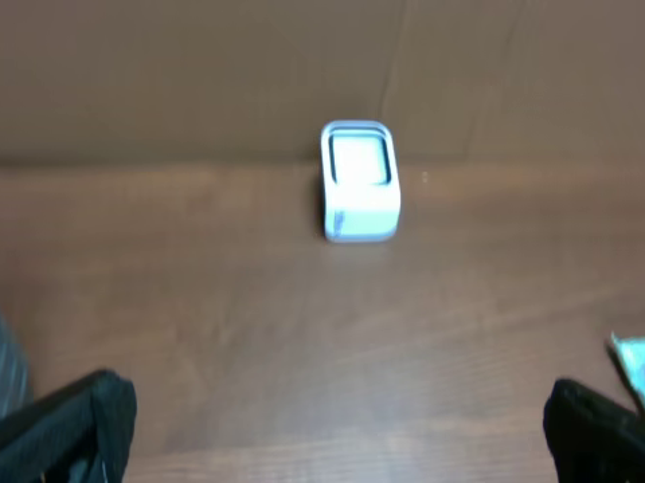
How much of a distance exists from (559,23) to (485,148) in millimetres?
190

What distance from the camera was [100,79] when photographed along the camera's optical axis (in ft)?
1.726

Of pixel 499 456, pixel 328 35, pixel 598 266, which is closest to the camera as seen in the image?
pixel 499 456

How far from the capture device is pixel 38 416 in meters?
0.072

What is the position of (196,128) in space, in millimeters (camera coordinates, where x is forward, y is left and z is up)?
(585, 166, 151)

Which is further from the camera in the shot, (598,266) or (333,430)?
(598,266)

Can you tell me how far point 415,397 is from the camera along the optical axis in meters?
0.419

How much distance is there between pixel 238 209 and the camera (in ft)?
1.850

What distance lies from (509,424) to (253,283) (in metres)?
0.298

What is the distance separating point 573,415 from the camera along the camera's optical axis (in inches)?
3.30

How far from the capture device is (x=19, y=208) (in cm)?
54.0

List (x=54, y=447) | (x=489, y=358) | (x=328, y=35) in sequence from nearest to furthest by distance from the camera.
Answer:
(x=54, y=447) → (x=489, y=358) → (x=328, y=35)

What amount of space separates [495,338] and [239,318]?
27.6cm

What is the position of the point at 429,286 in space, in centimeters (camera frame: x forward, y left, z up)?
(50.7, -12.5, -5.3)

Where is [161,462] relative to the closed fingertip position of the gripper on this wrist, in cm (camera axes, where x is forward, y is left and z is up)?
(27.4, 13.7, -15.2)

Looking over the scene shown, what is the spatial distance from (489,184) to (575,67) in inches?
7.35

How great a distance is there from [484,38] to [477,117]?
0.385 ft

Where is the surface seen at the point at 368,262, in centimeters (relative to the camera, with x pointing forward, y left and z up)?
(52.3, -5.6, -2.5)

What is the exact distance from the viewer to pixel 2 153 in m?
0.590

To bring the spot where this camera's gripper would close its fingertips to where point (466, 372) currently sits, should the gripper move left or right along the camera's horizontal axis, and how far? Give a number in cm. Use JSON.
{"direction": "right", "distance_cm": 14.5}

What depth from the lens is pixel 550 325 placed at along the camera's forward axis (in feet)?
1.583

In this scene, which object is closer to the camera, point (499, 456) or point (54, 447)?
point (54, 447)

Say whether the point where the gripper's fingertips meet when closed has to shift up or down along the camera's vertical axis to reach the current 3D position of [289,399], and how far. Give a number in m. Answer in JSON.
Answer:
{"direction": "down", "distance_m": 0.114}

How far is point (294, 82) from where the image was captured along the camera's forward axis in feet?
1.795

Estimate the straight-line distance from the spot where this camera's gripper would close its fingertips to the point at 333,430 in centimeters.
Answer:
33.0

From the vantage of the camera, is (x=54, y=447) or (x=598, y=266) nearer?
(x=54, y=447)

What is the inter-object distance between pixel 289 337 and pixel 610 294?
0.393 metres
